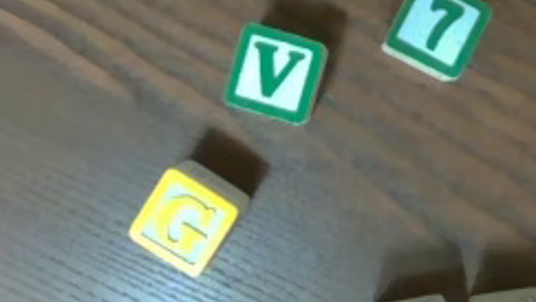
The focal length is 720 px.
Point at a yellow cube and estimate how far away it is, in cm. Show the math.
Pixel: (193, 208)
Opposite edges: (161, 256), (214, 175)
Size in the image = sqrt((214 - 161)**2 + (256 - 175)**2) = 97 px
Physical size ~ 3.5 cm
Distance from the camera = focal length * physical size / size in the image = 720 * 3.5 / 97 = 26.0 cm
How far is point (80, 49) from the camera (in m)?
0.282
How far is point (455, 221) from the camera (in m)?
0.291
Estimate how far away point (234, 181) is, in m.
0.287
